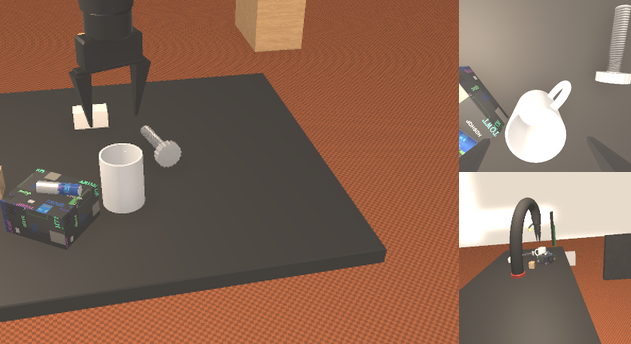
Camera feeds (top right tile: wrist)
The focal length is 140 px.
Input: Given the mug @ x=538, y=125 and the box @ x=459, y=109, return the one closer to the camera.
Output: The box
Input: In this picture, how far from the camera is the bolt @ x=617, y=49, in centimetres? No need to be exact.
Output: Approximately 21 centimetres
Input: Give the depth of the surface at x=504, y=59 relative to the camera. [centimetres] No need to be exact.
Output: Approximately 23 centimetres
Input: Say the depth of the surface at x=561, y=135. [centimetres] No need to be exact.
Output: Approximately 17 centimetres
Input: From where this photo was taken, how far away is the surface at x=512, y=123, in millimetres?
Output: Approximately 188 millimetres
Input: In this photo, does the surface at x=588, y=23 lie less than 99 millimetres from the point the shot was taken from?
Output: No
